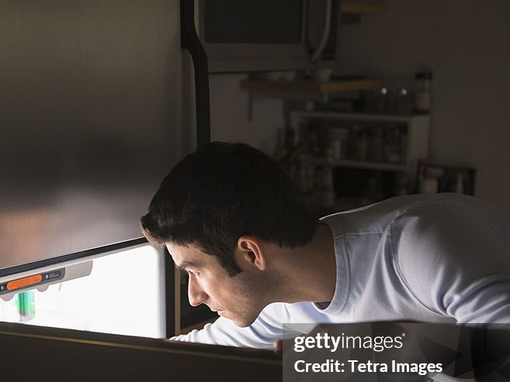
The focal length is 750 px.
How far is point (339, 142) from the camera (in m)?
3.330
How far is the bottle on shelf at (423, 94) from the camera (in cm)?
314.5
